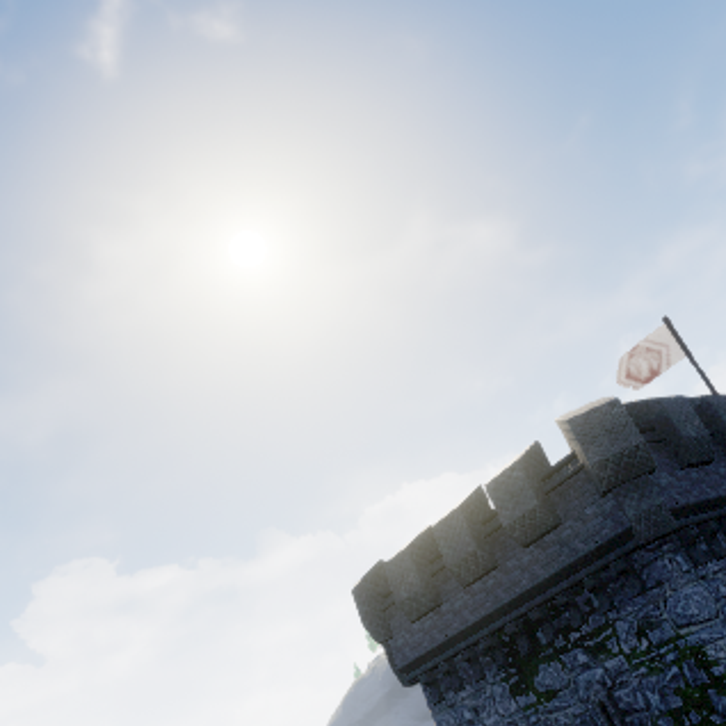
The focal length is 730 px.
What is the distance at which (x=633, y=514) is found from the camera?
16212 mm

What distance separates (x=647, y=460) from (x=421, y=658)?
31.5 feet

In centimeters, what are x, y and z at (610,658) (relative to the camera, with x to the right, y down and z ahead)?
(592, 695, 1737)

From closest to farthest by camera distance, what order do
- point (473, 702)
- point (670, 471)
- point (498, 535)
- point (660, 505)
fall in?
point (660, 505) < point (670, 471) < point (498, 535) < point (473, 702)

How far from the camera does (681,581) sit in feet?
52.8

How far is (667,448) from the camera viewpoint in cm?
1797

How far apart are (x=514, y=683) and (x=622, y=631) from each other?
3.93 metres

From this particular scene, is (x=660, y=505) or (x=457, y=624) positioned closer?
(x=660, y=505)

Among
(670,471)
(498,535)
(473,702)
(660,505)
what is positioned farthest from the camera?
(473,702)

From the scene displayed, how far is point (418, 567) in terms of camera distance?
21.4 m

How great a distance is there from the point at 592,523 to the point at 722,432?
207 inches

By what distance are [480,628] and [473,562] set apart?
1.97 m

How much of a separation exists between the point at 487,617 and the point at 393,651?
14.2 feet

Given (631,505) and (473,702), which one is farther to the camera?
(473,702)

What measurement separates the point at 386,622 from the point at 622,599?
8.30m

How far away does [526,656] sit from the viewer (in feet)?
63.5

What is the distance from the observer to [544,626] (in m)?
18.7

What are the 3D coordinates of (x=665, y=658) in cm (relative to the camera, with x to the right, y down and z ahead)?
(677, 654, 1624)

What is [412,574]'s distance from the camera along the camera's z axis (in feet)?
70.3

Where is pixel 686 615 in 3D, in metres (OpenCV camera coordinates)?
(7.10, 5.49, 15.88)

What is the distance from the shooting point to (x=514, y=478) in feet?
60.3

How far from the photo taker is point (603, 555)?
17.1m

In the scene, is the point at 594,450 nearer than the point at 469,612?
Yes
